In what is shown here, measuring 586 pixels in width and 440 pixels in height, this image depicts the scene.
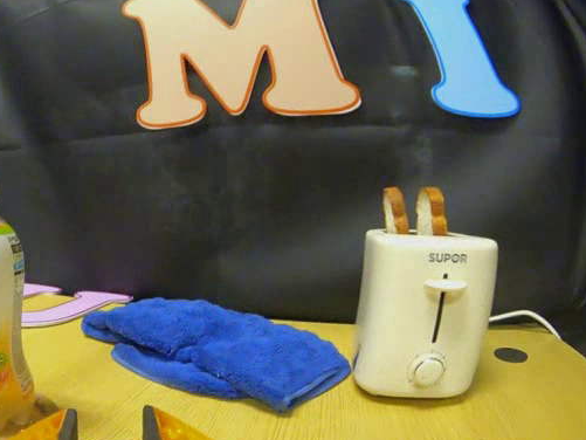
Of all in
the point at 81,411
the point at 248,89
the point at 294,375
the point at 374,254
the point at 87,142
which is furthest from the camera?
the point at 87,142

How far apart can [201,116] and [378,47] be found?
346 millimetres

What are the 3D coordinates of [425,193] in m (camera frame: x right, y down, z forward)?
(0.167, -0.037, 0.442)

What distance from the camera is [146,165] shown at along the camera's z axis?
2.121 ft

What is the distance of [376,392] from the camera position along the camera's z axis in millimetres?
339

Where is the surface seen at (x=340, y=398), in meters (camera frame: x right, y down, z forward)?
(0.067, 0.195, 0.345)

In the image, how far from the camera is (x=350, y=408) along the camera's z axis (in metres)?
0.32

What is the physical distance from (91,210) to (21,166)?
0.24 m

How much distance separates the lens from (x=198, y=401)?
12.11 inches

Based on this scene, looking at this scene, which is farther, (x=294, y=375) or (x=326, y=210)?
(x=326, y=210)

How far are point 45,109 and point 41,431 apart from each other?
0.82 meters

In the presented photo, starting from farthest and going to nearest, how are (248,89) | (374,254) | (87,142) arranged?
(87,142)
(248,89)
(374,254)

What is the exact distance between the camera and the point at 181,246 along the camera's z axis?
666 millimetres

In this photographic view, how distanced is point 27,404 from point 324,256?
0.51m

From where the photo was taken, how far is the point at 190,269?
670mm

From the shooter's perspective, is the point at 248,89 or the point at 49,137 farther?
the point at 49,137

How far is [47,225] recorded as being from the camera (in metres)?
0.68

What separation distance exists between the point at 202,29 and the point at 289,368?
23.96 inches

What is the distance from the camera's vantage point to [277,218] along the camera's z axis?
638 millimetres

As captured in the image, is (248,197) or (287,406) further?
(248,197)

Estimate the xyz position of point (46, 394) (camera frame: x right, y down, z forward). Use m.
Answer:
(-0.218, 0.196, 0.259)

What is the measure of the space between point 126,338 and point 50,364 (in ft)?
0.36

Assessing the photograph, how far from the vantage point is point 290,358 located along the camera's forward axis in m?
0.36
